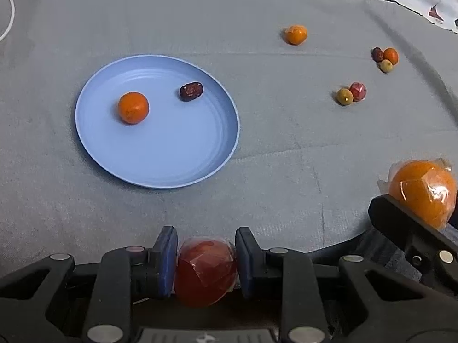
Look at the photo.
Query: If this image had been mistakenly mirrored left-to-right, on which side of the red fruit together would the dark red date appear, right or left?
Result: Right
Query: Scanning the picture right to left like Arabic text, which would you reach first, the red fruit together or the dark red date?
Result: The red fruit together
